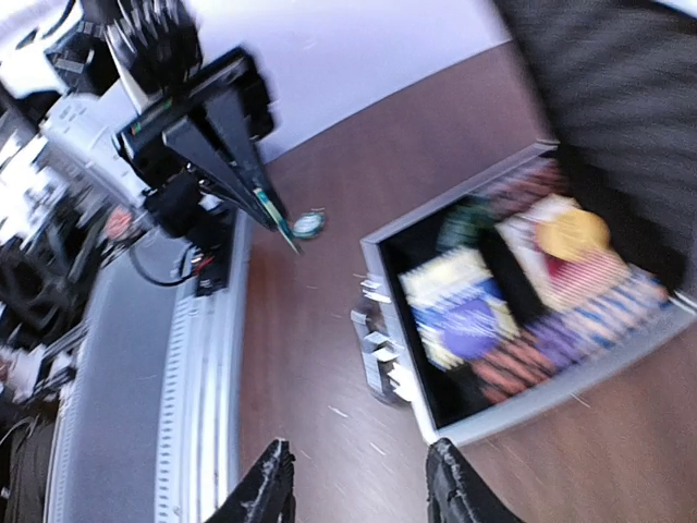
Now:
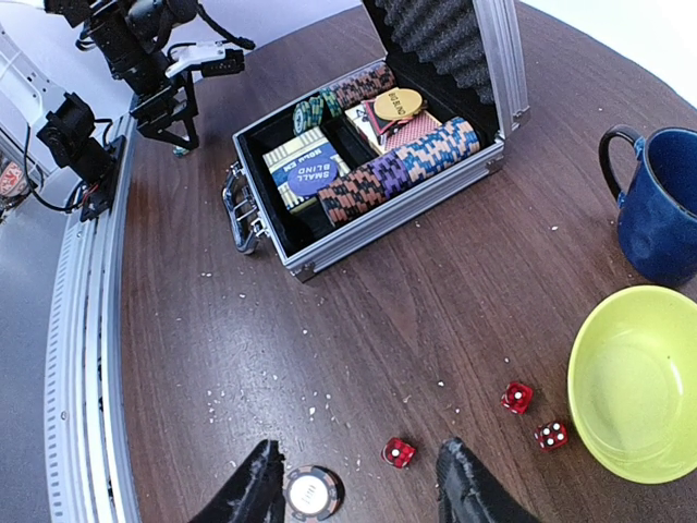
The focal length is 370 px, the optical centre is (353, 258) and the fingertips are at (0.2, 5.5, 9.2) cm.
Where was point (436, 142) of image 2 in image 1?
[613, 309]
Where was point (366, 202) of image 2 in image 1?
[528, 383]
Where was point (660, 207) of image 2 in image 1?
out of view
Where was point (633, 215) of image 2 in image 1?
out of view
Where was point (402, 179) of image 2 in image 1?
[571, 356]
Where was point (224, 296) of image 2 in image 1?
[358, 445]
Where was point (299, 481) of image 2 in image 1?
out of view
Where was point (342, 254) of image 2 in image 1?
[493, 432]
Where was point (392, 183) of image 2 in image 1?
[559, 362]
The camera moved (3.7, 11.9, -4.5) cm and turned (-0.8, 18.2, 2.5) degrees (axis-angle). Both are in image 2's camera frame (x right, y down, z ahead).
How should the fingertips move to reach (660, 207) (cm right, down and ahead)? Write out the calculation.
Match in image 1: out of view, so can't triangulate
Depth by eye ≈ 17.0 cm
Right of the camera ≈ 18.7 cm
Down from the camera ≈ -3.1 cm
Offset = (right, down, depth) - fingertips = (18.7, -3.1, 17.0) - (0.2, 5.5, 9.2) = (18.5, -8.6, 7.8) cm
Would the fingertips close on that exact spot? no
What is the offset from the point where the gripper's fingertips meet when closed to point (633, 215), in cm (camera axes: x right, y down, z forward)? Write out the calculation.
Match in image 1: out of view, so can't triangulate
Depth by eye ≈ 20.6 cm
Right of the camera ≈ 19.5 cm
Down from the camera ≈ -3.0 cm
Offset = (right, down, depth) - fingertips = (19.5, -3.0, 20.6) - (0.2, 5.5, 9.2) = (19.3, -8.5, 11.4) cm
Would the fingertips close on that exact spot? no
